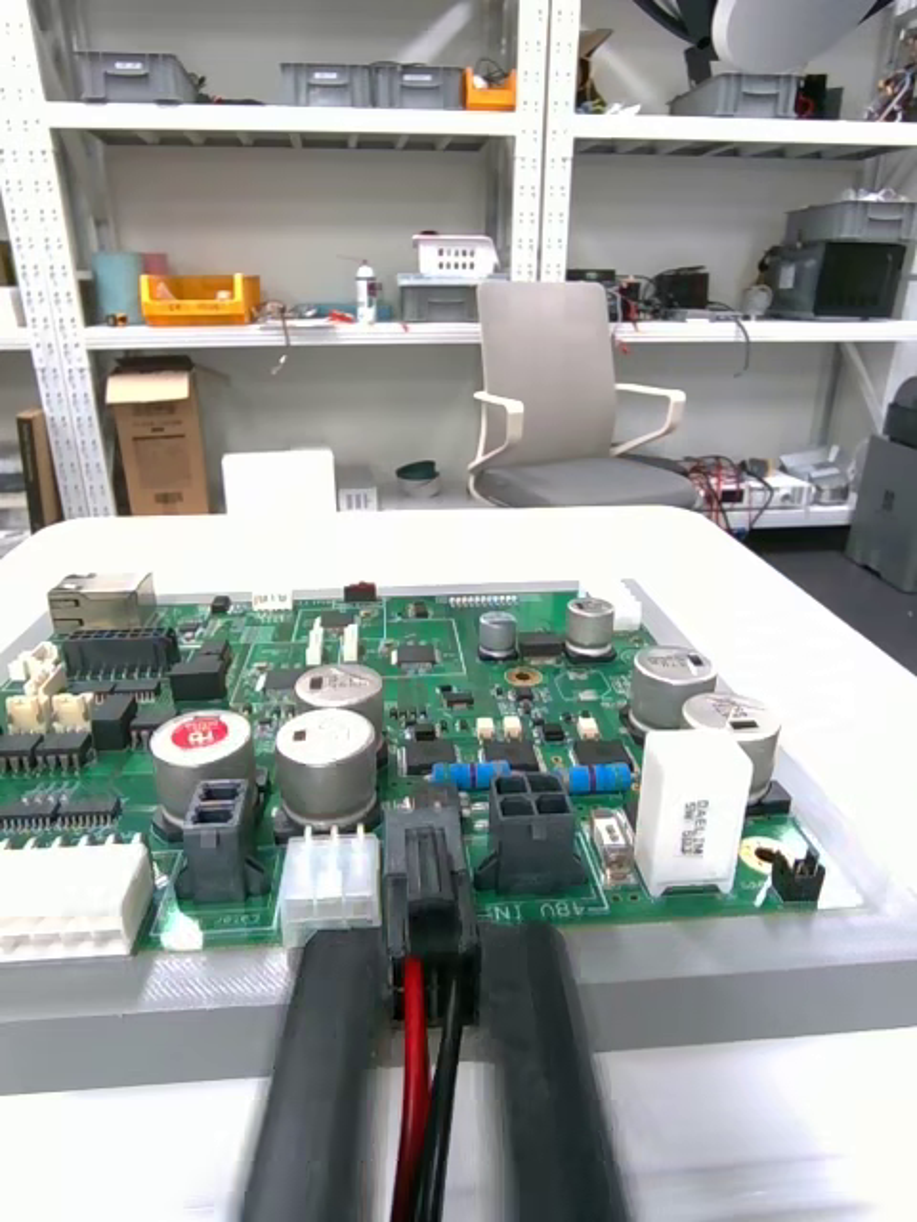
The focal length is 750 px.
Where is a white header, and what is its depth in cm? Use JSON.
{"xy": [329, 881], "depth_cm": 11.2}
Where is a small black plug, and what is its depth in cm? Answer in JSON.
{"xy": [432, 881], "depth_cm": 11.1}
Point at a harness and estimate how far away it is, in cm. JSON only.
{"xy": [425, 1070], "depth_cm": 9.5}
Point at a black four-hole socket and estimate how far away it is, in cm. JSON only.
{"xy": [533, 831], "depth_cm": 12.2}
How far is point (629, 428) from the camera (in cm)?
260.4
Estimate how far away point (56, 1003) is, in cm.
10.3
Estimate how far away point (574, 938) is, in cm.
11.4
